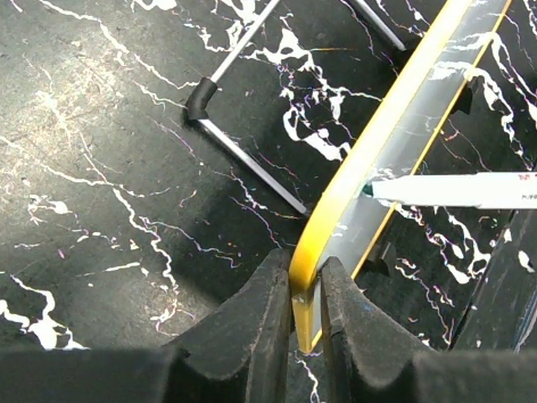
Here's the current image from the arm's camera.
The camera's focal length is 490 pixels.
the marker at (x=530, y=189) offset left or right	Right: 6.1 centimetres
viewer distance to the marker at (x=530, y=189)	13.1 centimetres
